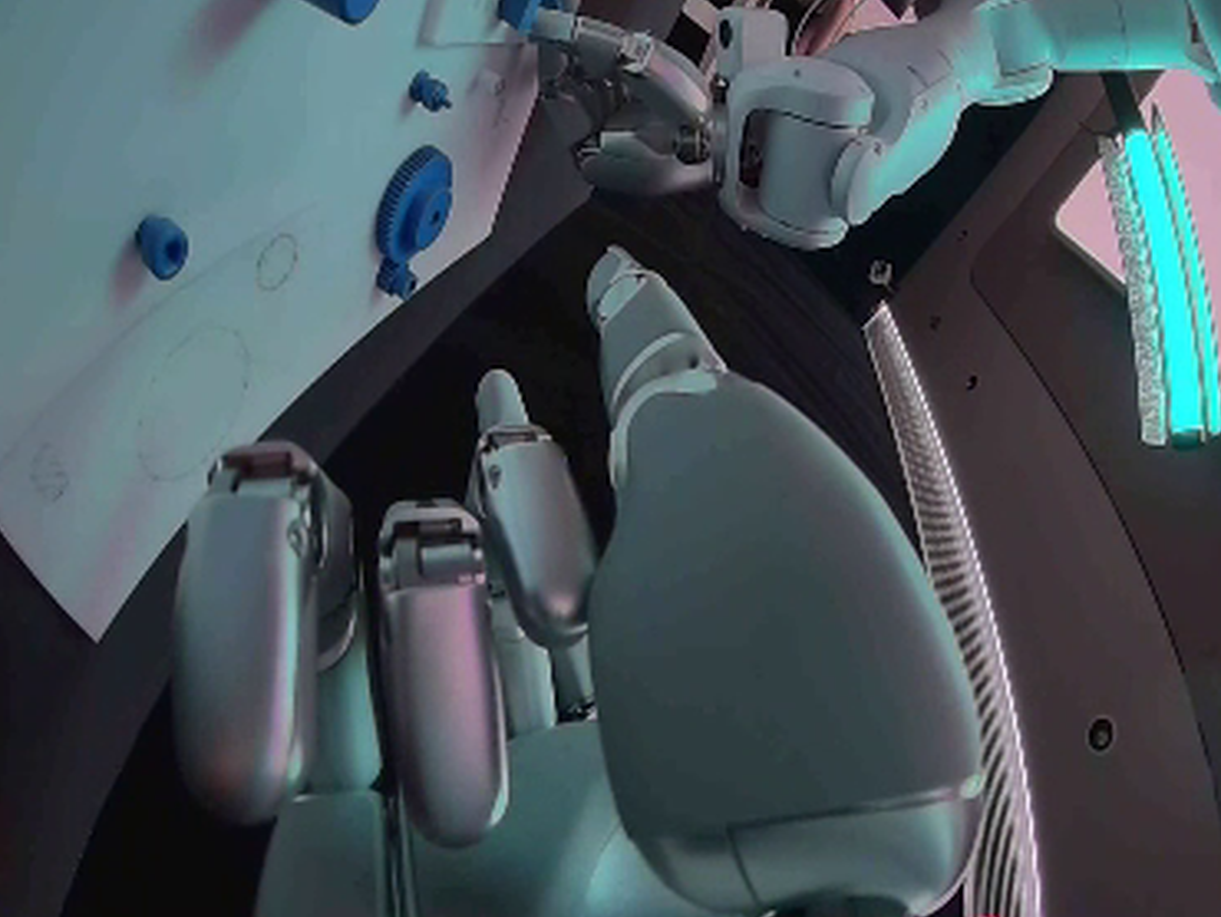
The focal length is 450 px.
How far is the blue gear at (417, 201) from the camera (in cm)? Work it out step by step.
True span: about 7.6 cm
Opposite edges: (378, 284), (441, 153)
Span in the image = sqrt((441 - 378)^2 + (284 - 153)^2) = 145 px
Depth = focal length * true span / span in the image = 450 * 7.6 / 145 = 23.6 cm
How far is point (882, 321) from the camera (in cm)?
248.6
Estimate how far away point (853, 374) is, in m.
2.178
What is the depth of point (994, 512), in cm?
132.1
